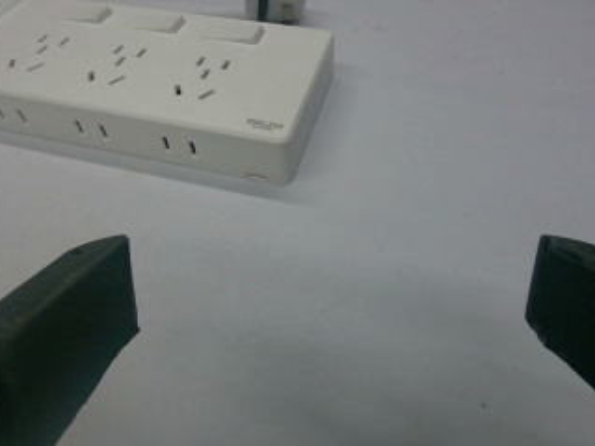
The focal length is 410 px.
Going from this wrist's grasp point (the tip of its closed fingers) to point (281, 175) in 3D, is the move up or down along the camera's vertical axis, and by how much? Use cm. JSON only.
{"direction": "up", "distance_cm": 2.7}

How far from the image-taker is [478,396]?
0.406ft

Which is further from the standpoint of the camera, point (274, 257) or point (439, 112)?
point (439, 112)

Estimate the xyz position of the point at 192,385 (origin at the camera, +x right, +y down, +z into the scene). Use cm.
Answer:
(-3.3, 5.1, 12.6)

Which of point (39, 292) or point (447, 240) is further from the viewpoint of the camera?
point (447, 240)

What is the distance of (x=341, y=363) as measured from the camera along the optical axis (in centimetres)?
13.0

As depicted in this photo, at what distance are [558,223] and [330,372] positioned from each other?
0.366ft

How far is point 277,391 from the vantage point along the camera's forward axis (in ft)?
0.410

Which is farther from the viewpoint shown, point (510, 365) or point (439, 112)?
point (439, 112)

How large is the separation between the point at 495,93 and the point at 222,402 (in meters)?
0.200

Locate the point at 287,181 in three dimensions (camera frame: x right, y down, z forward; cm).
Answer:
(-0.4, -1.8, 17.5)

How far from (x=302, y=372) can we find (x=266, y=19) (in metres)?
0.208

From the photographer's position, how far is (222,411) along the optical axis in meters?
0.121

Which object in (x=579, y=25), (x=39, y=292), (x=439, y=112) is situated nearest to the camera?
(x=39, y=292)

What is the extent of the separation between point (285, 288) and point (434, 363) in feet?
0.181

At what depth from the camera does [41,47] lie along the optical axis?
0.652 ft

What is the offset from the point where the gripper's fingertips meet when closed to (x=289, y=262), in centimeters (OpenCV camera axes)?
(-1.0, 0.9, 4.0)

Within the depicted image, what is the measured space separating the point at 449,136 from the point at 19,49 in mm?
217

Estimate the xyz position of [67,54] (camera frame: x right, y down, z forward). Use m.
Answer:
(-0.112, -0.083, 0.195)

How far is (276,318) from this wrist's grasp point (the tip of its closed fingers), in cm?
4.1

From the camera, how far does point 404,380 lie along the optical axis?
0.417 feet

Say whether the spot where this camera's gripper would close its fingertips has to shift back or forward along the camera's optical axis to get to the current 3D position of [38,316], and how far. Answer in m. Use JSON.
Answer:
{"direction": "back", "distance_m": 0.052}

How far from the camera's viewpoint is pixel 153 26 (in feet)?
0.680

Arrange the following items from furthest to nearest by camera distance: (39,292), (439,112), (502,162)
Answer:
(439,112), (502,162), (39,292)

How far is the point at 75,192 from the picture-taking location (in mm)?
175

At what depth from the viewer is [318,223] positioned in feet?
0.537
